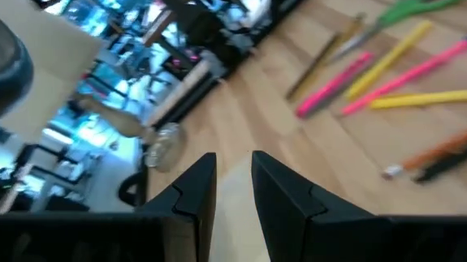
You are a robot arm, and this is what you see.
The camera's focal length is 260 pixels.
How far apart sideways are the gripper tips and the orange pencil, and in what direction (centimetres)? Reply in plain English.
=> My estimate is 22.2 centimeters right.
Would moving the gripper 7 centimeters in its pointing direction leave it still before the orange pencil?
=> Yep
